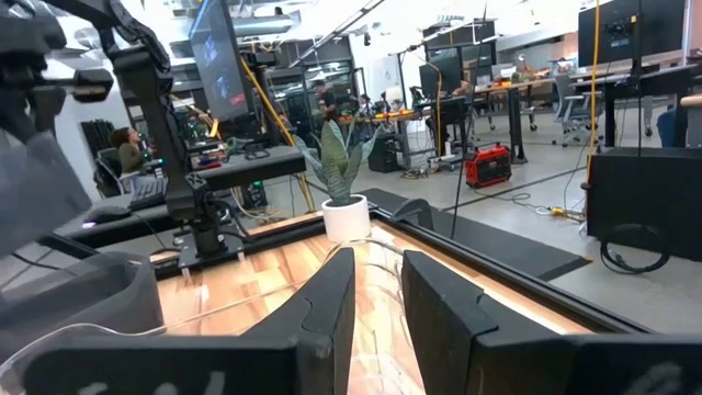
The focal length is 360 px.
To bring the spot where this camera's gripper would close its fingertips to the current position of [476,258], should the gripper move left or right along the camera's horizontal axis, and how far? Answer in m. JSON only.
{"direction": "right", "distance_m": 0.183}

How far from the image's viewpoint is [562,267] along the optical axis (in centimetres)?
201.3

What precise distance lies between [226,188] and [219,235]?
1.175 feet

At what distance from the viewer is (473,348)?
2.34 inches

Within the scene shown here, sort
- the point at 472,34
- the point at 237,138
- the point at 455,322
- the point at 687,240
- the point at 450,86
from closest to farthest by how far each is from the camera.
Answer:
the point at 455,322, the point at 237,138, the point at 687,240, the point at 450,86, the point at 472,34

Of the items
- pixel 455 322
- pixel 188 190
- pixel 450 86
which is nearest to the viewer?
pixel 455 322

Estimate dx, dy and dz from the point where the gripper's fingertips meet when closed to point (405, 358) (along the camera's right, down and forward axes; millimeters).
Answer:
(50, 154, 275)

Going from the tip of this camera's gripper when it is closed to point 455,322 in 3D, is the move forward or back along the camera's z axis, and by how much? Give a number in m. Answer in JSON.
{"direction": "back", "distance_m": 0.043}

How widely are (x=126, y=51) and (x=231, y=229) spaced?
0.409 metres

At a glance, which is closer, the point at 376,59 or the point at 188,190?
the point at 188,190

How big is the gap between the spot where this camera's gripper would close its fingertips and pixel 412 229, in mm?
592

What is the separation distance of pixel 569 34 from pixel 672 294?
157.05 inches

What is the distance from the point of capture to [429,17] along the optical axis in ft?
16.459

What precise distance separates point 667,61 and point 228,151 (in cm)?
272.5

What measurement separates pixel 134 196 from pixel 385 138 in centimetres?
381.8

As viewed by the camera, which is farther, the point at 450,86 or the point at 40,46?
the point at 450,86

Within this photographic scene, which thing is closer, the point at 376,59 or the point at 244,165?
the point at 244,165

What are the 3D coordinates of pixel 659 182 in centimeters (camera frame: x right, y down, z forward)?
(170.3, -8.9, 192.8)

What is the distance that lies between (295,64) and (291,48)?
0.251m

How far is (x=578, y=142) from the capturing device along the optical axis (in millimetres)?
4532

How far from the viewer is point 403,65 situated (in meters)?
5.140

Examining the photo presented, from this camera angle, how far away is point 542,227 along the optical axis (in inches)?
100.62

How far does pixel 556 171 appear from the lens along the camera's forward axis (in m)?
3.713

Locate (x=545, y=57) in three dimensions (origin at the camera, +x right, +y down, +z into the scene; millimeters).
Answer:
(2630, -1890, 4716)

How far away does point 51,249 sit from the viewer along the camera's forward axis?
657mm

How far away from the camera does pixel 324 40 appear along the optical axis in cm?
510.0

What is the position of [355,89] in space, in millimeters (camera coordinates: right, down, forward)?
(102, -1614, 5243)
